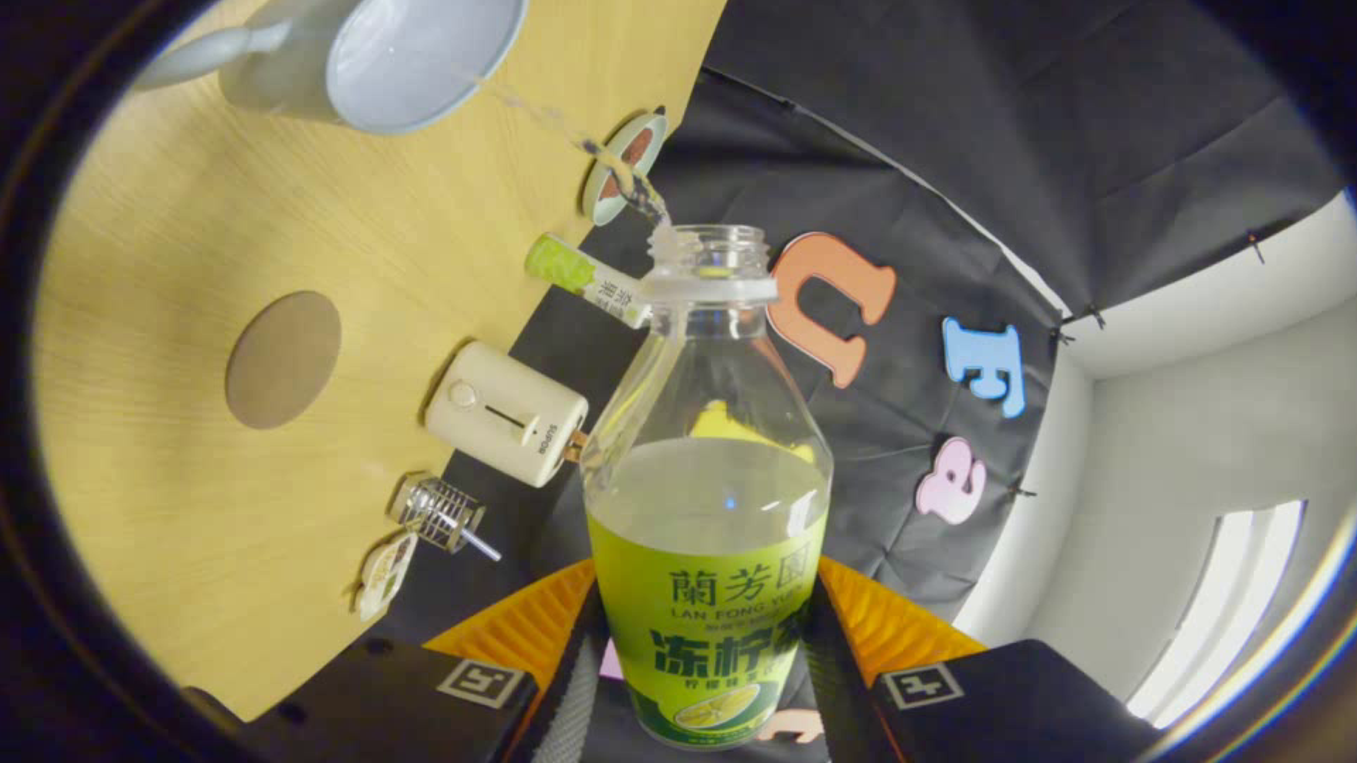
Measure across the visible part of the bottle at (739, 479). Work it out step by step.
True size ≈ 5.9 cm
Edge pixels: (586, 503), (832, 466)
Size in pixels = √((832 - 586)² + (503 - 466)²) = 249 px
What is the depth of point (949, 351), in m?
1.025
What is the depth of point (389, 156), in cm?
22.0
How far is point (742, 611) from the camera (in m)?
0.095
